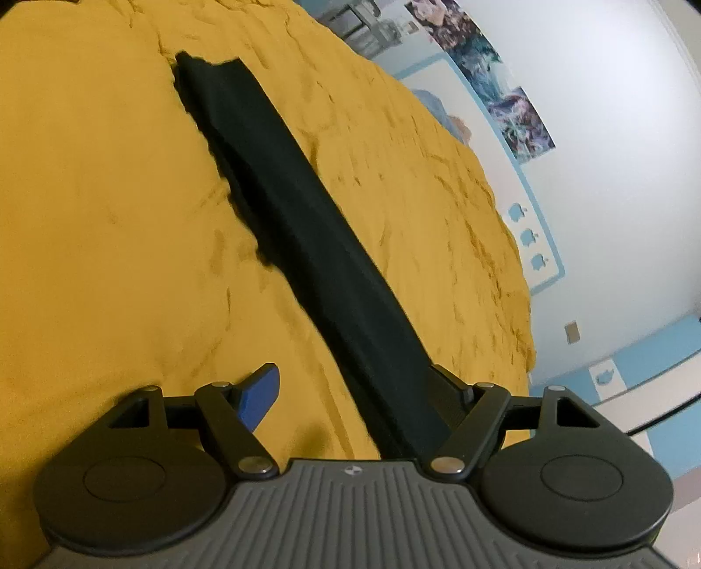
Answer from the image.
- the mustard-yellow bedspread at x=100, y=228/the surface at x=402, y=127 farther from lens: the surface at x=402, y=127
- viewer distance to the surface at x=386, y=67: 164.2 centimeters
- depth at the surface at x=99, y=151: 13.9 centimeters
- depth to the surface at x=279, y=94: 35.0 centimeters
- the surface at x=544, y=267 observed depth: 180.3 centimeters
